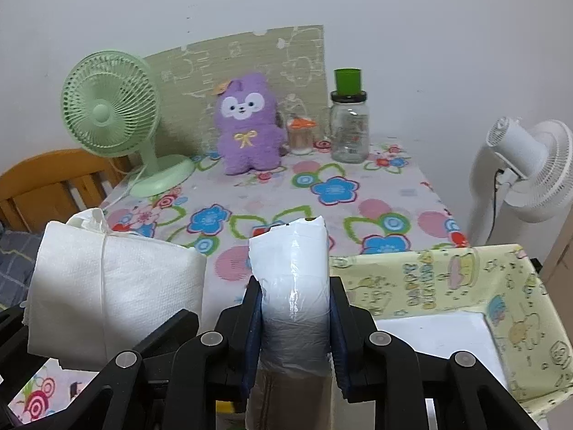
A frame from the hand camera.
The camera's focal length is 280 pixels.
In the real world, how wide is the purple plush toy?
126 mm.
As seen in the photo, which lies farther from the camera: the green fan or the yellow cartoon-print fabric bin?
The green fan.
